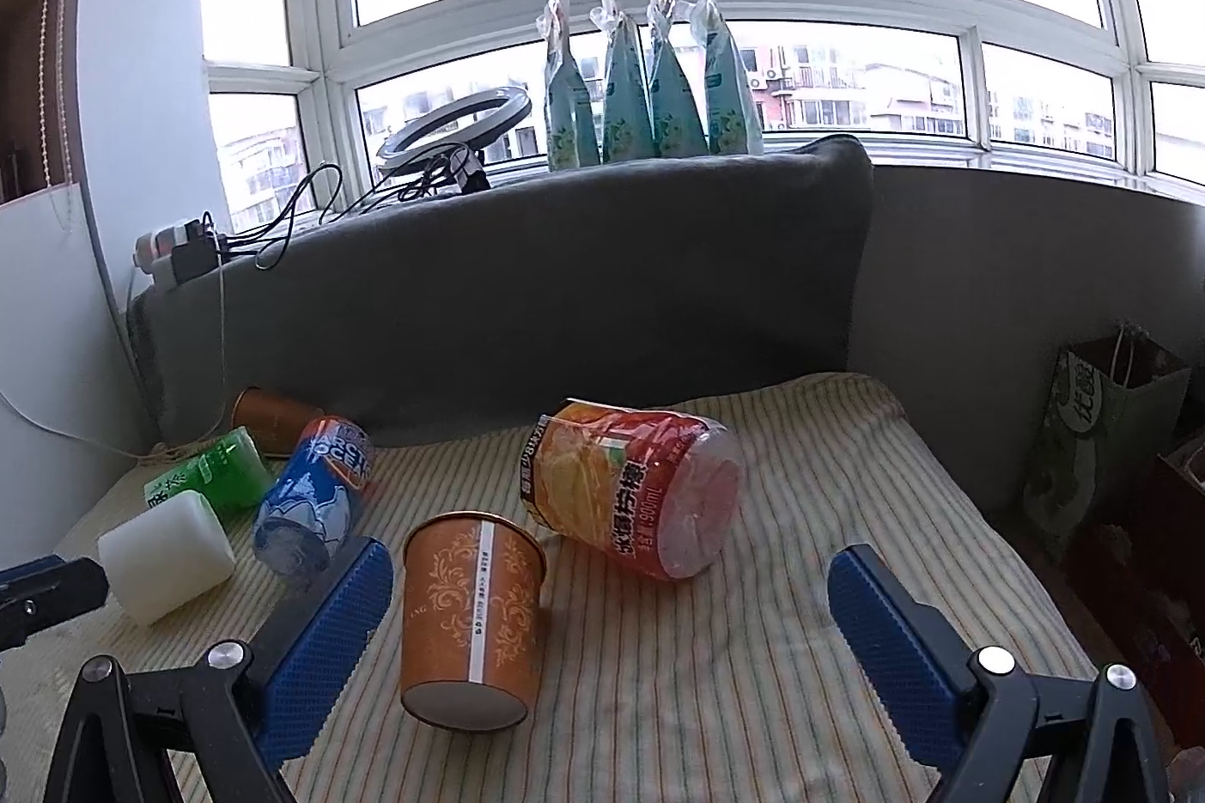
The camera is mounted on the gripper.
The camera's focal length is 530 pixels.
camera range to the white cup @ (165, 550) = 248 millimetres
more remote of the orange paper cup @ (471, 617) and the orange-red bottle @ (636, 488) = the orange-red bottle
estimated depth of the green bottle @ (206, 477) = 331 millimetres
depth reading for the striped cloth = 171 millimetres
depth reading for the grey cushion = 443 millimetres
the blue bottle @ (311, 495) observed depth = 284 millimetres
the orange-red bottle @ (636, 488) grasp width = 74 millimetres
